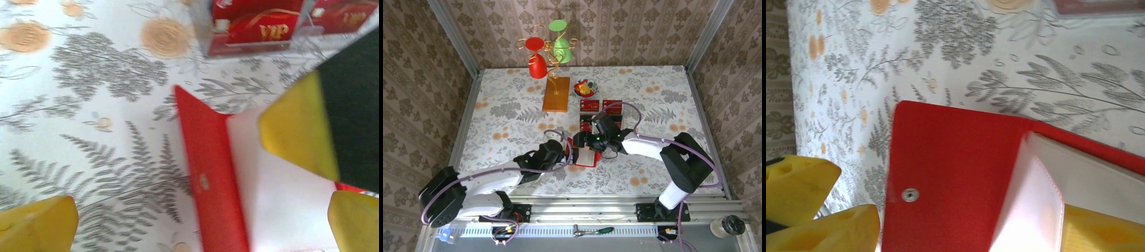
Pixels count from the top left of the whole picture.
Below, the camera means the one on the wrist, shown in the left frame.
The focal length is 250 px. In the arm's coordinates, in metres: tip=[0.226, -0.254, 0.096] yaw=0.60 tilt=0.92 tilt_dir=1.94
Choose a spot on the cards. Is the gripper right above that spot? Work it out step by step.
Cards: at (260, 19)
Spot straight below the gripper: (168, 217)
Gap right in the picture ≈ 0.067 m
Gap up in the picture ≈ 0.153 m
Picture right, in the arm's axes = (cos(yaw), sin(yaw)) = (cos(0.60), sin(0.60)) = (0.825, 0.565)
Picture up, in the arm's axes = (-sin(yaw), cos(yaw)) = (-0.565, 0.825)
Move = gap right × picture right + gap up × picture up = 0.067 × (0.825, 0.565) + 0.153 × (-0.565, 0.825) = (-0.031, 0.164) m
New position = tip + move = (0.226, -0.254) + (-0.031, 0.164) = (0.195, -0.090) m
Distance to move = √((-0.031)² + 0.164²) = 0.167 m
Lined up (within 0.02 m)? 0.167 ≥ 0.02, so no
